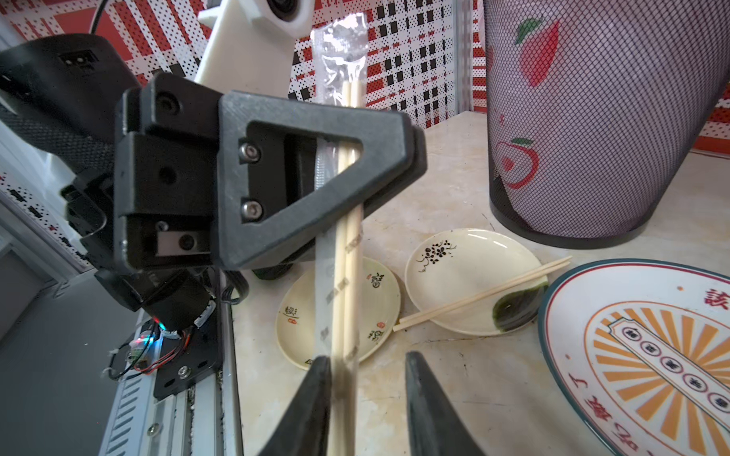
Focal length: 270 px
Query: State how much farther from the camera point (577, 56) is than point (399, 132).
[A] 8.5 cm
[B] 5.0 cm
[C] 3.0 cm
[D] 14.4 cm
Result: [D]
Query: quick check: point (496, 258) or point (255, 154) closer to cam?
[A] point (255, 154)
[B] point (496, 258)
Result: [A]
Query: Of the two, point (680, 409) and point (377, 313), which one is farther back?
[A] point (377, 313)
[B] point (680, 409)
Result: [A]
